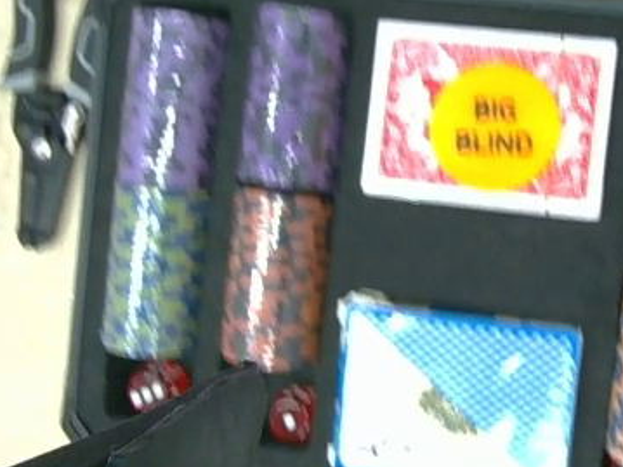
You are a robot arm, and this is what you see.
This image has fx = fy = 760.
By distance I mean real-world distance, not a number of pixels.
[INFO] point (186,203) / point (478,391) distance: 0.14 metres
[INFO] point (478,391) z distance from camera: 0.28 metres
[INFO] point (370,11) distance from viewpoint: 0.29 metres
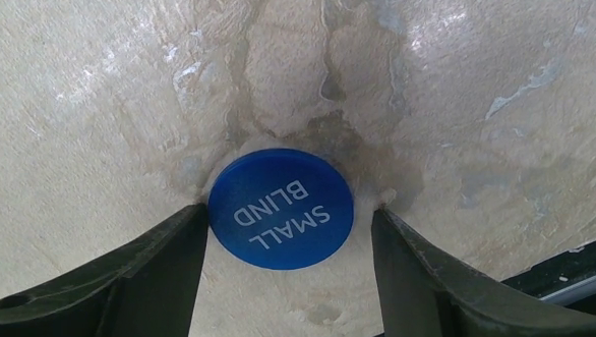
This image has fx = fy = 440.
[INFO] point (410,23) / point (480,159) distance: 0.05 metres
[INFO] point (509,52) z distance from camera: 0.12 metres
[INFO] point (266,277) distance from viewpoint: 0.17 metres
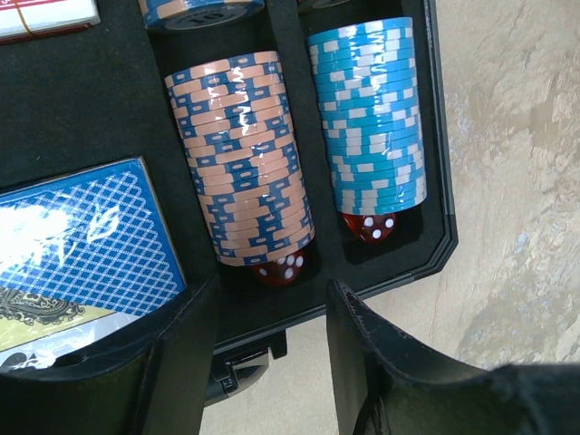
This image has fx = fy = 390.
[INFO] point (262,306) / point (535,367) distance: 0.13 metres
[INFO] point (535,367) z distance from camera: 0.03 metres
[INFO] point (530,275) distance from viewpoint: 0.28 metres
